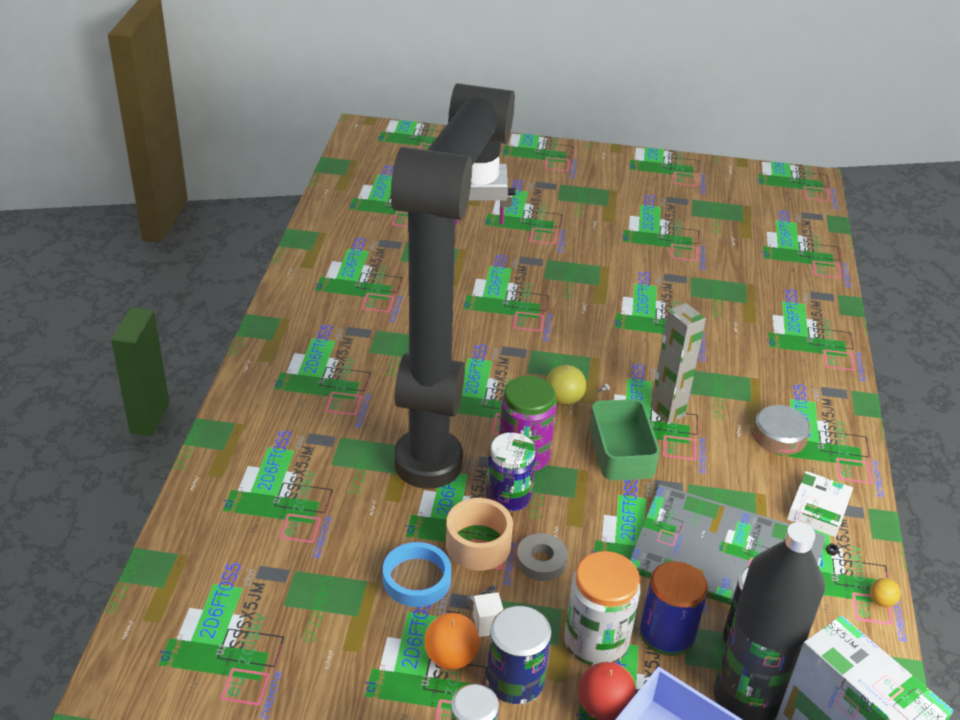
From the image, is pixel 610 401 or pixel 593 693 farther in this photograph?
pixel 610 401

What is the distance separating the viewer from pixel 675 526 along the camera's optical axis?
5.656ft

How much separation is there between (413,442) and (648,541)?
1.207ft

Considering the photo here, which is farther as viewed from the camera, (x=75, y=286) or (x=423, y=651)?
(x=75, y=286)

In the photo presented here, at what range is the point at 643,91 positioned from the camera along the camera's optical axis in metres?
3.82

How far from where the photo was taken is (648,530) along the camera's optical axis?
171.6 centimetres

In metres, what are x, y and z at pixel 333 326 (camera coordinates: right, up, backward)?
(-0.252, 0.058, -2.057)

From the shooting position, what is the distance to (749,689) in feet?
4.76

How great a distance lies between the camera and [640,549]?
5.537ft

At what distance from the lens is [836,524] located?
172.4 cm

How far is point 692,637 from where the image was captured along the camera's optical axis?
155.4 cm

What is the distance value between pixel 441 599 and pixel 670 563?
0.31 meters

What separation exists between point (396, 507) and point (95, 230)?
89.33 inches

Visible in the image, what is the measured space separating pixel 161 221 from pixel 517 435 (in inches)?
86.29

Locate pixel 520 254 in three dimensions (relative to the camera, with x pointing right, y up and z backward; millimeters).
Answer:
(76, 198, -2245)

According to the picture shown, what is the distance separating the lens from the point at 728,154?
4.04 m

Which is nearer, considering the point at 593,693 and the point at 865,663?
the point at 865,663
